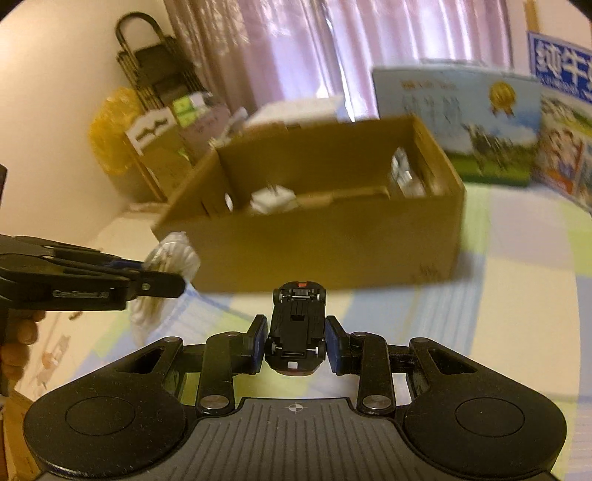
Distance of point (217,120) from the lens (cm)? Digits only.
113.9
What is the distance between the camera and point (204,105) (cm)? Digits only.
120.0
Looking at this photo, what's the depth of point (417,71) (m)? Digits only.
0.296
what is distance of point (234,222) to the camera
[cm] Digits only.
26.0
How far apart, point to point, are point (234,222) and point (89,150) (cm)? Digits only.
152.7
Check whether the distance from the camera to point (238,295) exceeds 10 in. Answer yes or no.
Yes
